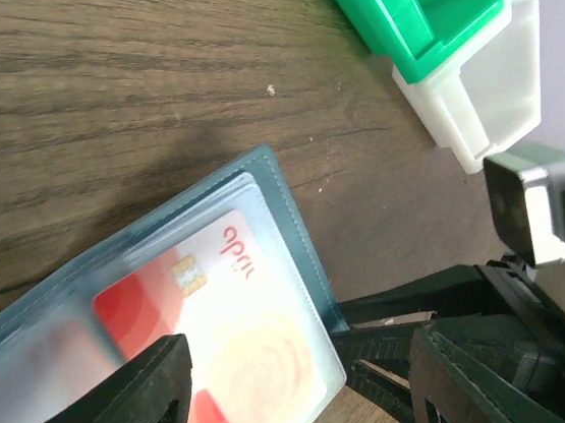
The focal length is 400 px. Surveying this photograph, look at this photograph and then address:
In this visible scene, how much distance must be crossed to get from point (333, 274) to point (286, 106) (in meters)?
0.093

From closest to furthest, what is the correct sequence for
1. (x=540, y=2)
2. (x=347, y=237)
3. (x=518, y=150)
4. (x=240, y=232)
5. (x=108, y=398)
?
(x=108, y=398), (x=240, y=232), (x=518, y=150), (x=347, y=237), (x=540, y=2)

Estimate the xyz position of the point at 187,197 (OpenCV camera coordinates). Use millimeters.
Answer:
(-30, -4, 129)

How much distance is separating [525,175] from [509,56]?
10.22 inches

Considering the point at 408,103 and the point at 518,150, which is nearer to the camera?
the point at 518,150

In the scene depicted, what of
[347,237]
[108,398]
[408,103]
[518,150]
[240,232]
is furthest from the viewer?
[408,103]

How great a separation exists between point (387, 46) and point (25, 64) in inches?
7.29

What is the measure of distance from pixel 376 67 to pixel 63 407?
258mm

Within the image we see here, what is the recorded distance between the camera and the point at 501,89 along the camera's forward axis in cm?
33.4

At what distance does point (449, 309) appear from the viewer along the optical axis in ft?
0.617

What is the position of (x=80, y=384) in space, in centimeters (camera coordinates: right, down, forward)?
(-5.3, 4.5, 10.5)

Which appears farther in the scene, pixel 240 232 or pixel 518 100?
pixel 518 100

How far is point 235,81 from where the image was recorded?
174 millimetres

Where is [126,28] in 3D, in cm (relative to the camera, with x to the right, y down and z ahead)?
(-5.3, -6.3, 13.8)

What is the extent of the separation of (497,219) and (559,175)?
0.042m

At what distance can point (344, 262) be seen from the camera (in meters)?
0.227

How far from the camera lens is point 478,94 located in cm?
34.6

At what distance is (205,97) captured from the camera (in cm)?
16.1

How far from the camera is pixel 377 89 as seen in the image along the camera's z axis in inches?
10.76

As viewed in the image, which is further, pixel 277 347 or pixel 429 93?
pixel 429 93

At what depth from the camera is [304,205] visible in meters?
0.204

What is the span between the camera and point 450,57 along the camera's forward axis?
23.9cm

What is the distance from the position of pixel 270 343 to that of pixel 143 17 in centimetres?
12.5
